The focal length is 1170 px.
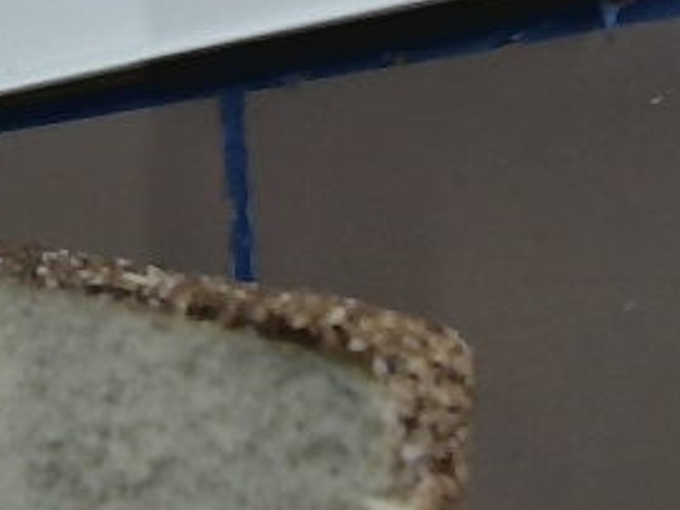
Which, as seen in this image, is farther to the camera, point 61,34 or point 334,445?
point 61,34

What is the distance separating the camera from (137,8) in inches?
16.22

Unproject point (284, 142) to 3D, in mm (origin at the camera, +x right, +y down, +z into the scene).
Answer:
(-18, -37, 384)

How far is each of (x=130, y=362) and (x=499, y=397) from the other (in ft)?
0.620

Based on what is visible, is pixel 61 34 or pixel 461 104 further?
pixel 61 34

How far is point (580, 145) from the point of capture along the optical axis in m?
0.339

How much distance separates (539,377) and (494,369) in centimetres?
1.4

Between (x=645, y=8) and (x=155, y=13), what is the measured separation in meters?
0.170

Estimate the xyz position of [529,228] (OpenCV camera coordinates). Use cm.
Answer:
(5.5, -0.8, 34.6)

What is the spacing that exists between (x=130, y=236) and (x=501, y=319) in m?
0.140

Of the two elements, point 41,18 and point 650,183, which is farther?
point 41,18

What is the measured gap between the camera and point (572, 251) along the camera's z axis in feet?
1.115

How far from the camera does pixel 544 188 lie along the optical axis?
1.129 ft

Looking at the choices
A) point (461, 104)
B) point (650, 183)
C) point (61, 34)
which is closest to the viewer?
point (650, 183)

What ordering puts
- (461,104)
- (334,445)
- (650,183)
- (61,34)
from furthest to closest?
1. (61,34)
2. (461,104)
3. (650,183)
4. (334,445)

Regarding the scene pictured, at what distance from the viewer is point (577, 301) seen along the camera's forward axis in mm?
339

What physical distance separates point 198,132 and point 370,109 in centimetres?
6.5

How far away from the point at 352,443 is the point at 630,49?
0.211 meters

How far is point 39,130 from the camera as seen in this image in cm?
43.2

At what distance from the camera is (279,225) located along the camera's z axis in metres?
0.385

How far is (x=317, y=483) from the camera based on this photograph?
0.158m

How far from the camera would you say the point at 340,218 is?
374 millimetres

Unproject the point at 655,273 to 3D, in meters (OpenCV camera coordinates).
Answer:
(0.086, 0.005, 0.329)
